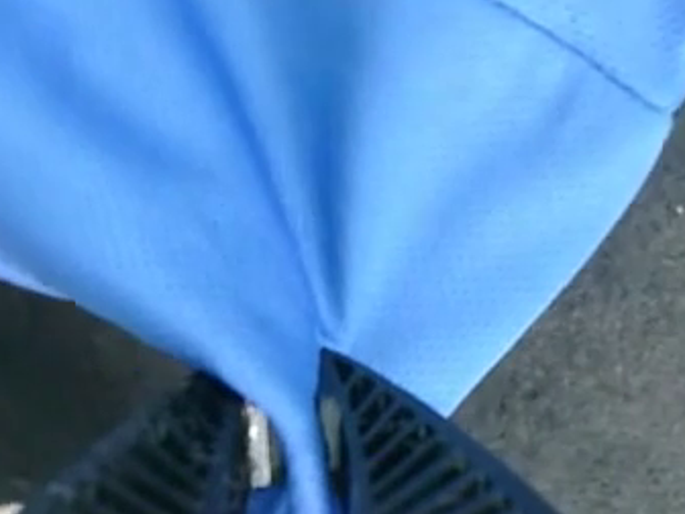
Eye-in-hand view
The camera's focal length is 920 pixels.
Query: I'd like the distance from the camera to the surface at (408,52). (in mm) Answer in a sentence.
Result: The surface at (408,52) lies at roughly 150 mm from the camera.
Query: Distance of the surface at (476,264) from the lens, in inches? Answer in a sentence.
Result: The distance from the camera to the surface at (476,264) is 6.3 in.
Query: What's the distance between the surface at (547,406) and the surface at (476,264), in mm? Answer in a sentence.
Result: In the real scene, the surface at (547,406) and the surface at (476,264) are separated by 53 mm, point to point.
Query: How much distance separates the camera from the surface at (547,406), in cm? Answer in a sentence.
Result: From the viewpoint of this photo, the surface at (547,406) is 19.8 cm away.
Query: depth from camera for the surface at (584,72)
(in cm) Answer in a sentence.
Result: The estimated depth of the surface at (584,72) from the camera is 15.4 cm.
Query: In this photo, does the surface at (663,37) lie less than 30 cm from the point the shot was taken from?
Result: yep
